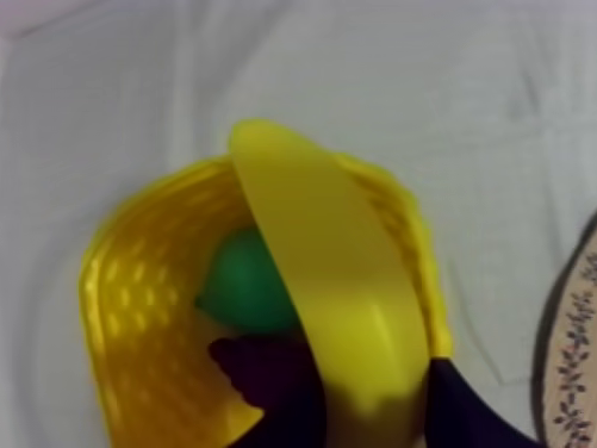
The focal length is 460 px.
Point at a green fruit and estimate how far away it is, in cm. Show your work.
Location: (243, 299)
Opposite edges: (219, 247), (257, 333)
Size in pixels = sqrt((257 - 219)^2 + (333 - 247)^2) = 94 px
Physical size: about 5.7 cm
Distance from the camera = focal length * physical size / size in pixels = 460 * 5.7 / 94 = 27.9 cm
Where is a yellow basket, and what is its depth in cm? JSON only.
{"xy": [174, 406], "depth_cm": 25.4}
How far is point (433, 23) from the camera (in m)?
0.333
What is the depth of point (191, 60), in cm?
35.0
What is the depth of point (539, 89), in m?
0.321
